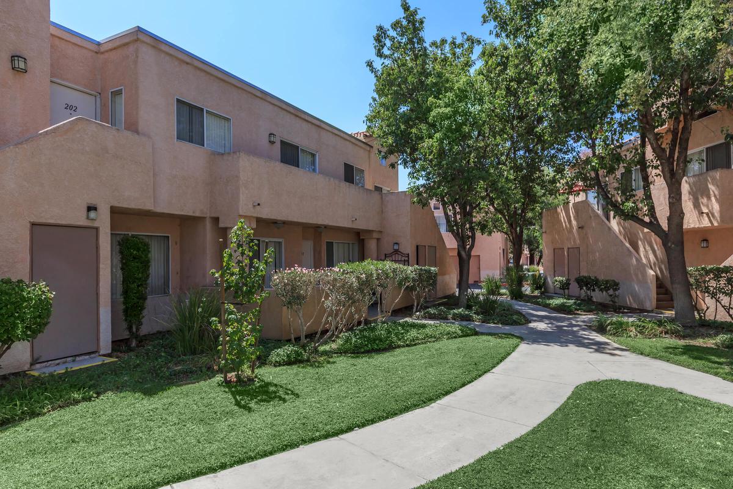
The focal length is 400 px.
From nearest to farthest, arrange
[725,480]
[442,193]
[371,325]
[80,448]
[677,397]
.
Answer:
1. [725,480]
2. [80,448]
3. [677,397]
4. [371,325]
5. [442,193]

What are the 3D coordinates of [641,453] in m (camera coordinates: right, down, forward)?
(2.77, 2.11, 4.07)

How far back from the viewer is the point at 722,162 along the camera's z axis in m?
13.3

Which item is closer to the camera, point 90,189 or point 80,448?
point 80,448

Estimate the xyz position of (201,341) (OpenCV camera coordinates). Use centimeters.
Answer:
(-341, 200, 837)

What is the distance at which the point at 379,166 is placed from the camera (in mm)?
20953

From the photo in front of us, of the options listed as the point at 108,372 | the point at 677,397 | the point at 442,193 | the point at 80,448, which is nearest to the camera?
the point at 80,448

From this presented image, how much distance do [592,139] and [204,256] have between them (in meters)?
11.5

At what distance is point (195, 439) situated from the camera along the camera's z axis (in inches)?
175

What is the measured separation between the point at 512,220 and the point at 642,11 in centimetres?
1317

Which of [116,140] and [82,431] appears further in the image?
[116,140]

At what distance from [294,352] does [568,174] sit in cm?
1263

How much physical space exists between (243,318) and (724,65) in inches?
412

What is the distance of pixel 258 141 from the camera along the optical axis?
42.7ft

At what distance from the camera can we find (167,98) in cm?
1009

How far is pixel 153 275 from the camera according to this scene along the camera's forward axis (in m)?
10.5

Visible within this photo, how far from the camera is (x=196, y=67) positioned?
10828 millimetres

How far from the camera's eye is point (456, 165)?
12750mm

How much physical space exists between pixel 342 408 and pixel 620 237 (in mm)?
16170

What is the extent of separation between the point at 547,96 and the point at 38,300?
12.9 meters

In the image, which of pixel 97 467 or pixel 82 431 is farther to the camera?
pixel 82 431

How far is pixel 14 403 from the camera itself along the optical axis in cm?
547

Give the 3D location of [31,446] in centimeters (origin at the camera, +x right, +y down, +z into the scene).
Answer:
(-364, 219, 439)
